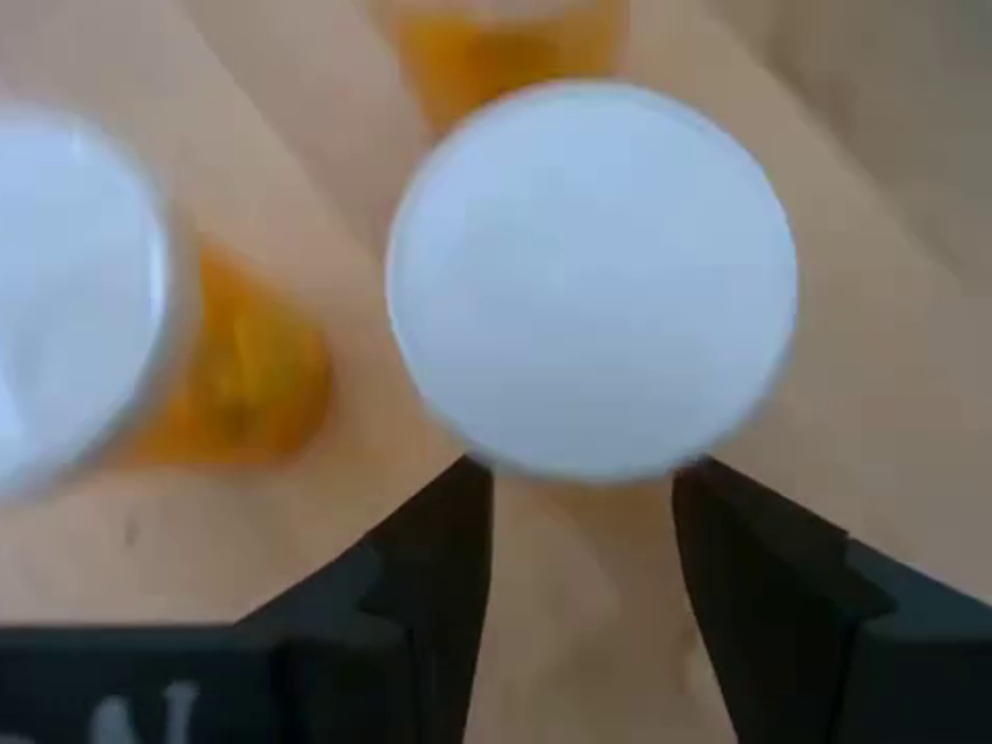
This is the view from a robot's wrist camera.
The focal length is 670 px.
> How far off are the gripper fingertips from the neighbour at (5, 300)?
About 83 mm from the neighbour at (5, 300).
